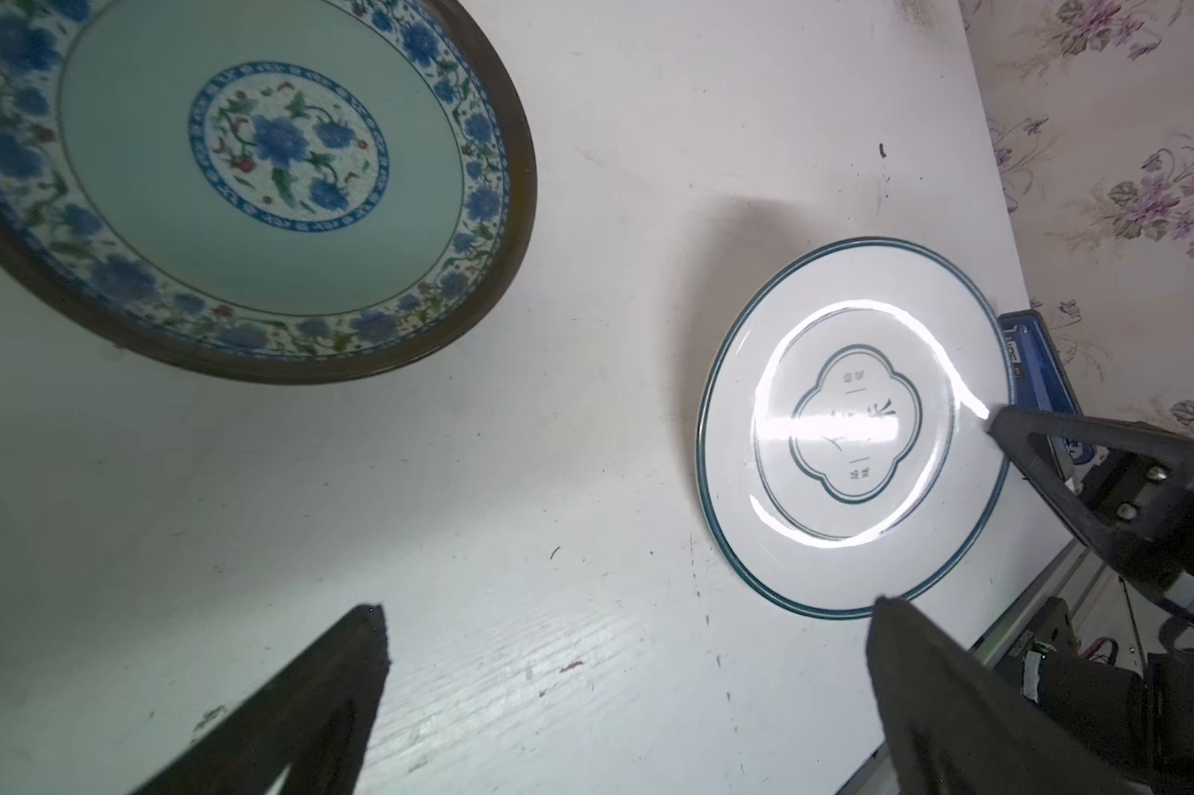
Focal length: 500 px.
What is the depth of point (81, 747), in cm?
11.6
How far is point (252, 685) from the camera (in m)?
0.135
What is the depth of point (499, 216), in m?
0.192
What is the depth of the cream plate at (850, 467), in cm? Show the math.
True size ≈ 17.8 cm
Opposite edges: (838, 618), (870, 238)
Size in pixels = √((870 - 838)² + (618 - 238)²) = 381 px
Depth = focal length × true size / size in pixels = 500 × 17.8 / 381 = 23.4 cm
